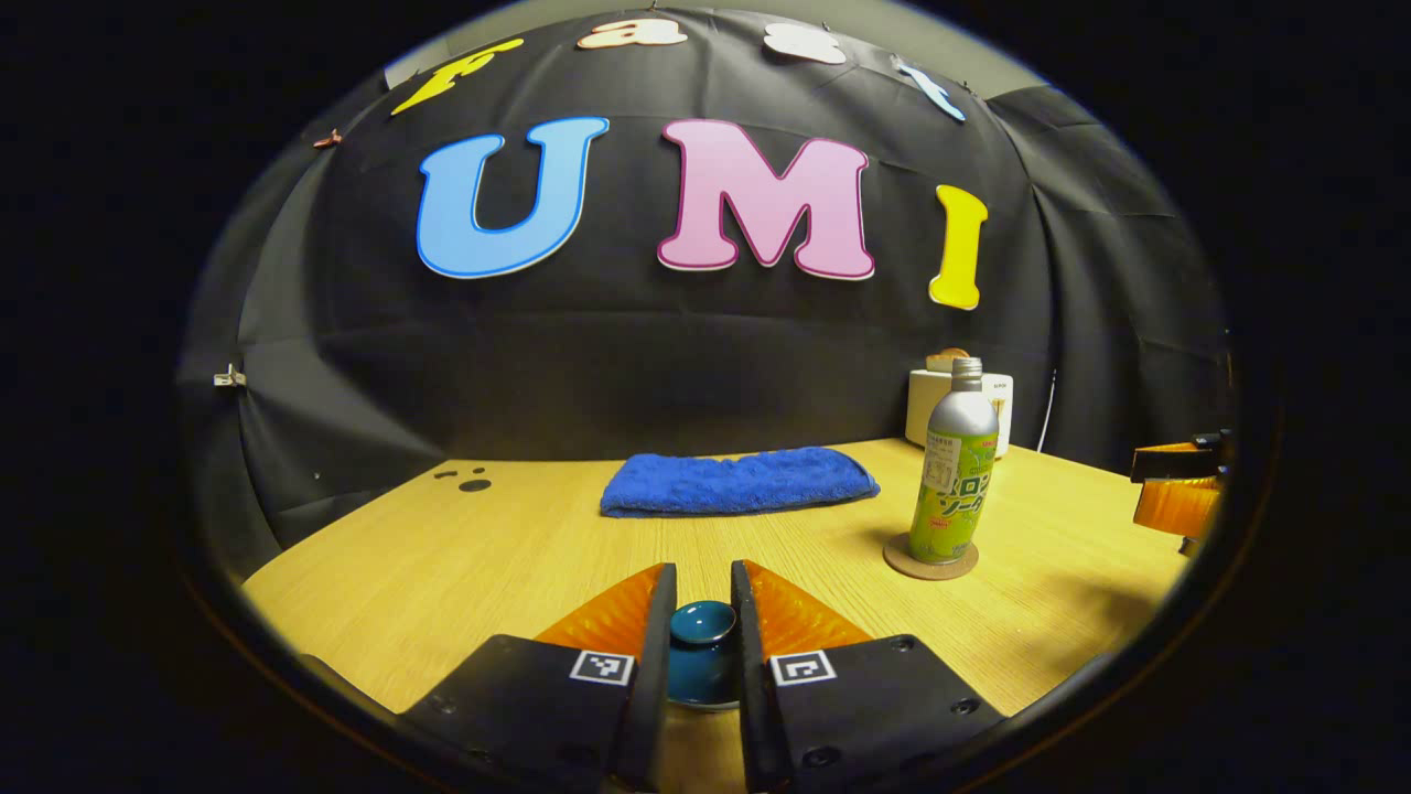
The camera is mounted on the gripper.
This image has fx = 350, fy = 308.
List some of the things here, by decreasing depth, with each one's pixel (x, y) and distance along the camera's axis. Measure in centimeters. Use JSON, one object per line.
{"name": "white toaster", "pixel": [926, 387], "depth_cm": 57.5}
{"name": "yellow letter I", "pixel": [955, 286], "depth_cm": 54.8}
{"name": "blue towel", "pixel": [646, 485], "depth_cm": 43.6}
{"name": "pink letter M", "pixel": [721, 163], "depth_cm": 43.0}
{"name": "blue letter U", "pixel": [451, 242], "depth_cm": 39.1}
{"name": "round cork coaster", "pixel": [896, 554], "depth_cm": 26.7}
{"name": "green soda bottle", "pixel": [962, 432], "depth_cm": 21.5}
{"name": "teal saucer", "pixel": [703, 650], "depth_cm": 9.4}

